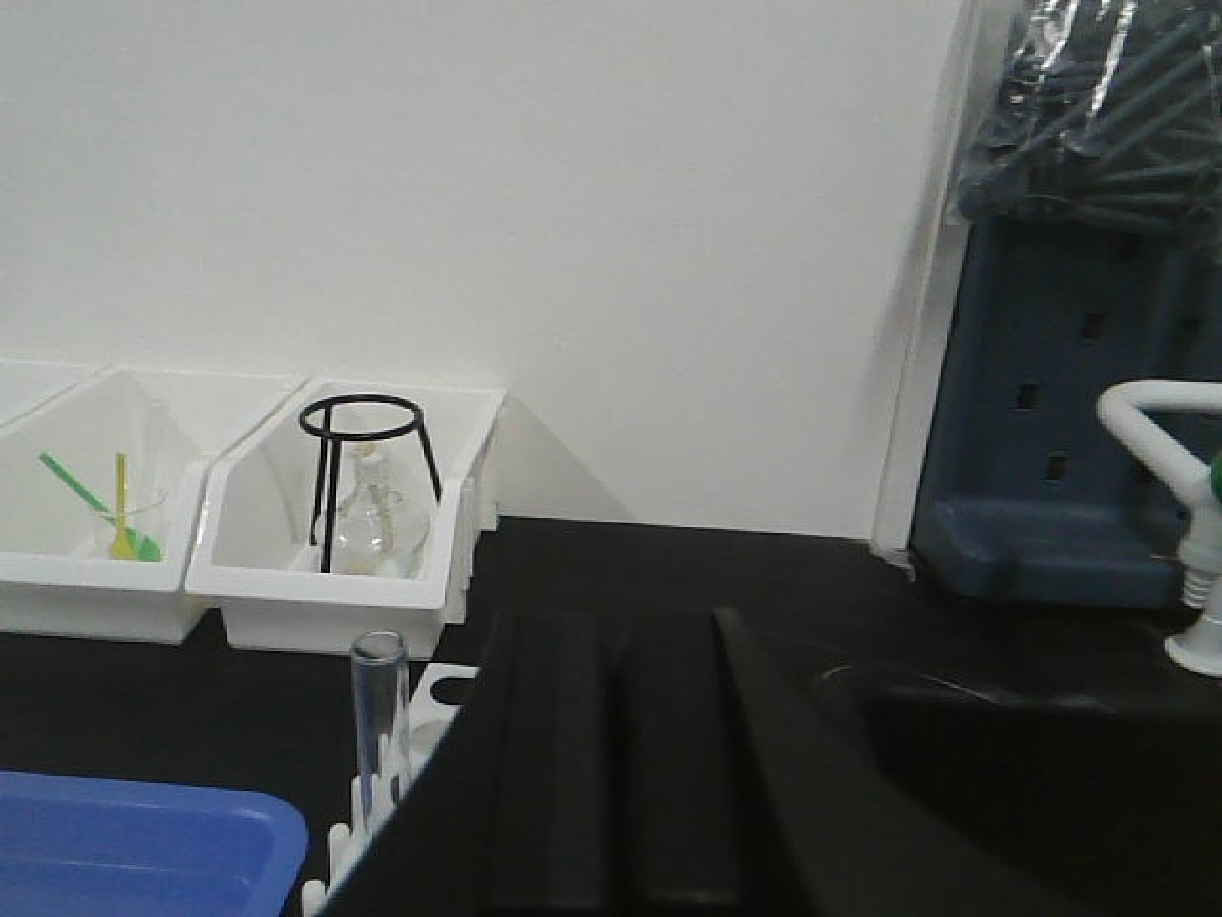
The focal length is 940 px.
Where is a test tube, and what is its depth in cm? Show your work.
Location: (379, 654)
Edges: (356, 735), (408, 732)
Size in pixels = √((408 - 356)² + (735 - 732)²) = 52 px
Real size ≈ 1.8 cm
Distance = focal length · real size / size in pixels = 940 · 1.8 / 52 = 32.5 cm
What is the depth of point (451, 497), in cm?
57.8
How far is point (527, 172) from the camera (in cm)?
69.6
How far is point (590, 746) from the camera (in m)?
0.085
